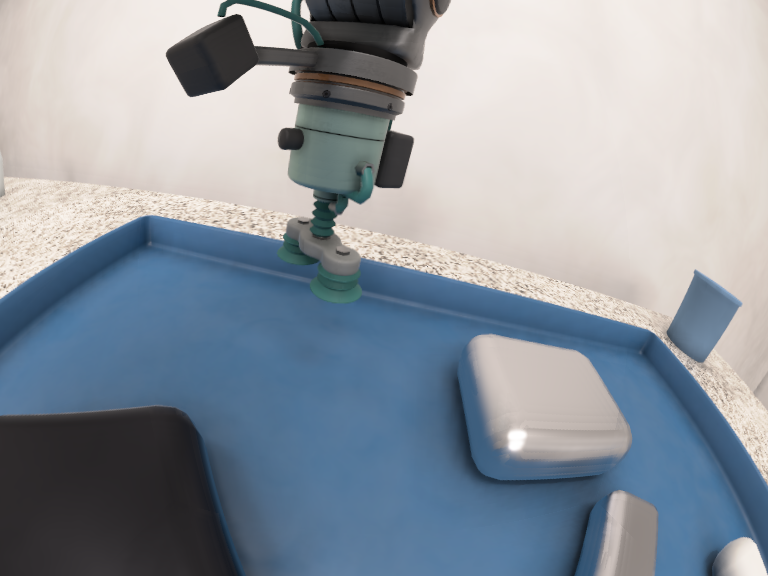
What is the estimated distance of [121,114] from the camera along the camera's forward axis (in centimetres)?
60.5

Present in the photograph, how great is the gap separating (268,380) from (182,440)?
10.1 centimetres

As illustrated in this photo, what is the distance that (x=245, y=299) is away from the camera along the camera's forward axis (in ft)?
0.926

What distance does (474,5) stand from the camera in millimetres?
486

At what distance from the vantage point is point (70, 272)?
19.8 centimetres

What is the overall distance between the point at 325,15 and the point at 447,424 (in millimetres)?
268

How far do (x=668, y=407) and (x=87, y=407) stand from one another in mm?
570

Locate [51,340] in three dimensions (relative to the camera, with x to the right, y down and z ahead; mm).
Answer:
(-278, 44, 152)

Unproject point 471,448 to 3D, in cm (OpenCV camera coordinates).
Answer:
(5.6, 10.2, 17.6)

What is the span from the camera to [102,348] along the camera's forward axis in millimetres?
173

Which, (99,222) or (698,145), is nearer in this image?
(99,222)

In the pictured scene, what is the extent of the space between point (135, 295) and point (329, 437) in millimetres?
233

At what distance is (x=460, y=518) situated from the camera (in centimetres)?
14.2

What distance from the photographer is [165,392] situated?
16.6 centimetres

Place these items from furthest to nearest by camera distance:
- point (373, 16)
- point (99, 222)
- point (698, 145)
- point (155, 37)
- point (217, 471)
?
1. point (698, 145)
2. point (155, 37)
3. point (99, 222)
4. point (217, 471)
5. point (373, 16)

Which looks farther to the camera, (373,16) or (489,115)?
(489,115)

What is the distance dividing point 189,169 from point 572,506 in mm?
975

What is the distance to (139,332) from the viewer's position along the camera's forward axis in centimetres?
20.2

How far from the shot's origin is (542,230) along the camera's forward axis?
0.731 metres

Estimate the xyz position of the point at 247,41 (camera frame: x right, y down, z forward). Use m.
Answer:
(-0.049, -0.089, 0.081)

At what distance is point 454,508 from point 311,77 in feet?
0.792

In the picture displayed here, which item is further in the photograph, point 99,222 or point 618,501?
point 99,222

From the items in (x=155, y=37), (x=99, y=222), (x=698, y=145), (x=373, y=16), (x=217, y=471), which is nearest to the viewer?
(x=373, y=16)
